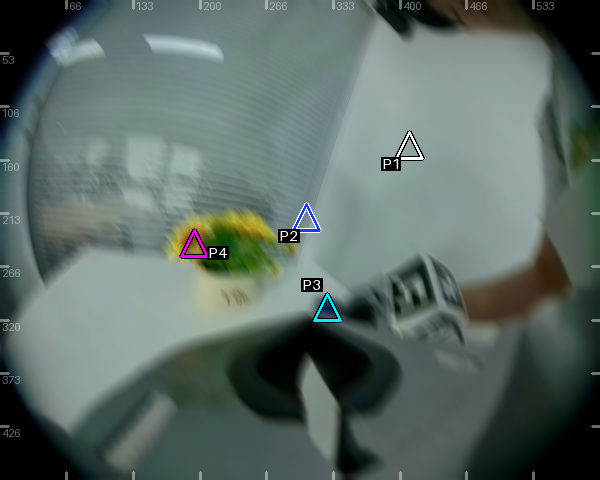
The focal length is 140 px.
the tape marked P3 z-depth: 265mm
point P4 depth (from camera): 160mm
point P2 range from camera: 506mm
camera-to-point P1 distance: 442mm
